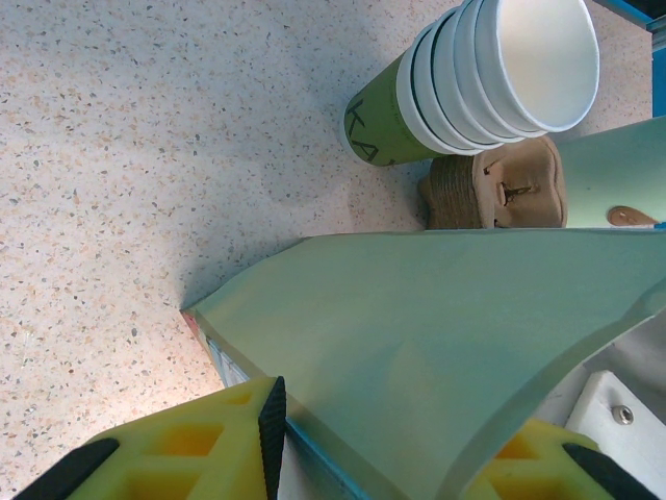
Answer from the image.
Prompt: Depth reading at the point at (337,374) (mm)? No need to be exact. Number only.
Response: 101

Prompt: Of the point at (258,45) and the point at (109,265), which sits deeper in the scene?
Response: point at (258,45)

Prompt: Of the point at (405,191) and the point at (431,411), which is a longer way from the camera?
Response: point at (405,191)

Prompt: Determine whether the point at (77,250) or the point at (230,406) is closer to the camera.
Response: point at (230,406)

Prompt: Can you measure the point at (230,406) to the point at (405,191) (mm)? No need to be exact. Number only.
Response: 330

